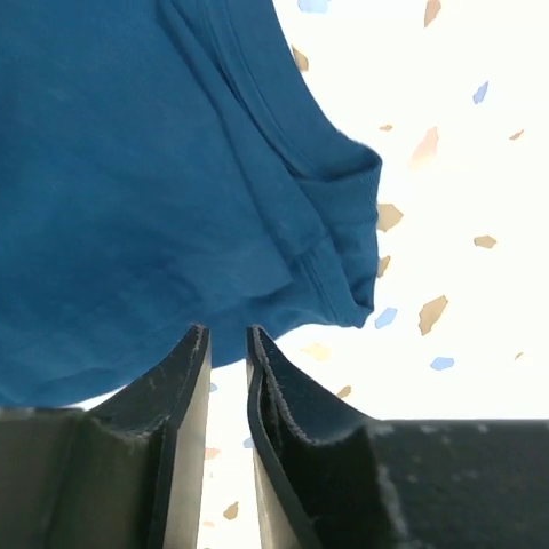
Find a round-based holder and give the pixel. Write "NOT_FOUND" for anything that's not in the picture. NOT_FOUND
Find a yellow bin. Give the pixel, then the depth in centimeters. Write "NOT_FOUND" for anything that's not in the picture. NOT_FOUND
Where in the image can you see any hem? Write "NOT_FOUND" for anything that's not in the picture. <270, 104>
